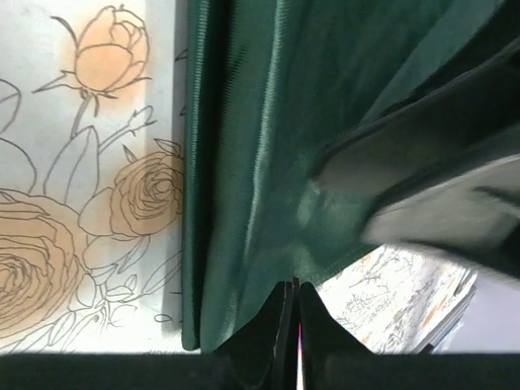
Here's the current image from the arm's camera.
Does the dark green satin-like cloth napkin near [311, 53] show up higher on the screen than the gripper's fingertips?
yes
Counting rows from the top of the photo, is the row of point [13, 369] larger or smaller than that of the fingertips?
larger
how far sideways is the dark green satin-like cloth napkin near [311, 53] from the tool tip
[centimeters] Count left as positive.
-0.5
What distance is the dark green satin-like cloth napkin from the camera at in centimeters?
14.2
